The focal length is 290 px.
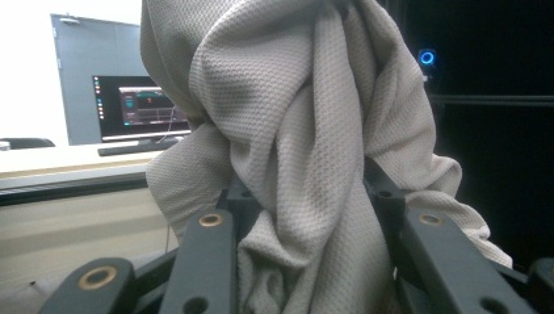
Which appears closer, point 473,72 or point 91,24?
point 473,72

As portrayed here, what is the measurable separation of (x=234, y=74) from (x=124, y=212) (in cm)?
147.0

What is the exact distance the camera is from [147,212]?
1.385 meters

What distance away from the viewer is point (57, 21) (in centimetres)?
313.5

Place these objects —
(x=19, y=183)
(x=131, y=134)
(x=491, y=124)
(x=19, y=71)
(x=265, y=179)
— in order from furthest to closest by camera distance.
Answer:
(x=19, y=71), (x=131, y=134), (x=491, y=124), (x=19, y=183), (x=265, y=179)

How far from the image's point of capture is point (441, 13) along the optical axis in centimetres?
138.5

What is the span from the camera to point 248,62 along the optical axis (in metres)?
0.078

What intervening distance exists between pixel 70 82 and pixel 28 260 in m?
2.789

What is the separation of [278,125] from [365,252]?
0.041 metres

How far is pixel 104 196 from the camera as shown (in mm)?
1290

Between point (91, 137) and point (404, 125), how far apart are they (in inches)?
159.15

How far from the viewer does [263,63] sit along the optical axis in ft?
0.258

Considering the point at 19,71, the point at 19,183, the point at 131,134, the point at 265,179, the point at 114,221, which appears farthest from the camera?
the point at 19,71

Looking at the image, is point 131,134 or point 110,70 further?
point 110,70

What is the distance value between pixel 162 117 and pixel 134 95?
18.3 cm

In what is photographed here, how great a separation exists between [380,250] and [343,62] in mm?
53

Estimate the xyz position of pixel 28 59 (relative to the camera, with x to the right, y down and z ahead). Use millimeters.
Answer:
(-2679, -1046, 3047)

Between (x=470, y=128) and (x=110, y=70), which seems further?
(x=110, y=70)

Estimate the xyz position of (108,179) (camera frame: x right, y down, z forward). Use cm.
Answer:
(-65.4, 8.7, 109.8)

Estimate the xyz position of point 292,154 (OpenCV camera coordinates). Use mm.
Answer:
(4, -1, 77)

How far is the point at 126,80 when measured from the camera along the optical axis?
151.3cm

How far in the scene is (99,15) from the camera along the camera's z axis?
3.341m

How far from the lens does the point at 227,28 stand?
0.251ft
